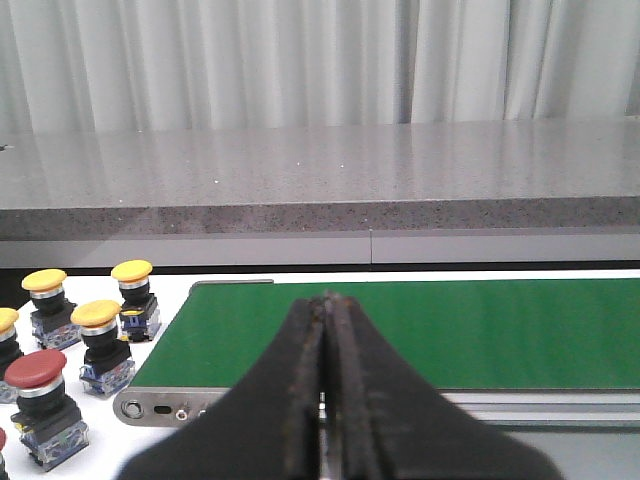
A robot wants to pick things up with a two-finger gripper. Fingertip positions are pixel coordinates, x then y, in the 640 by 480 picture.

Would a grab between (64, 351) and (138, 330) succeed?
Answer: Yes

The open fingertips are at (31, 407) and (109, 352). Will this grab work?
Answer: No

